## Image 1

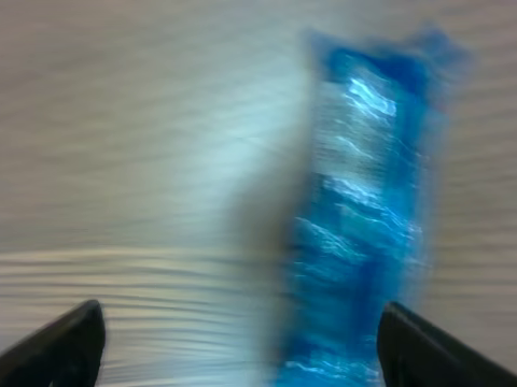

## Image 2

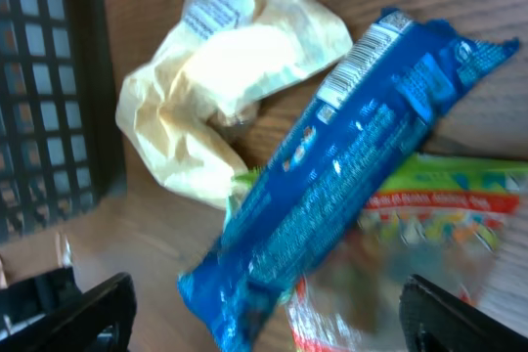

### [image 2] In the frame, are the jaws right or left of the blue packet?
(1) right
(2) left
2

